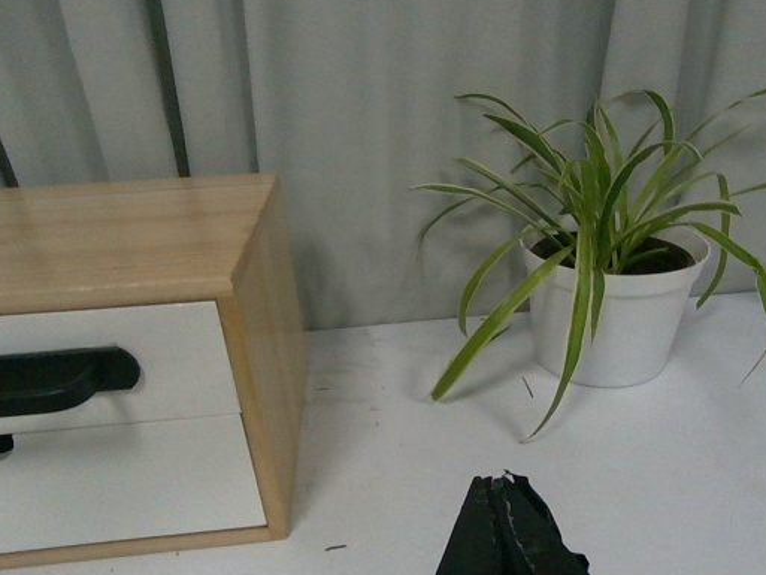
The left/right gap between the gripper fingers and the drawer at pixel (x=138, y=481) measures 197 mm left.
In the gripper's forward direction, the gap from the tips to the drawer at pixel (x=138, y=481) measures 224 mm.
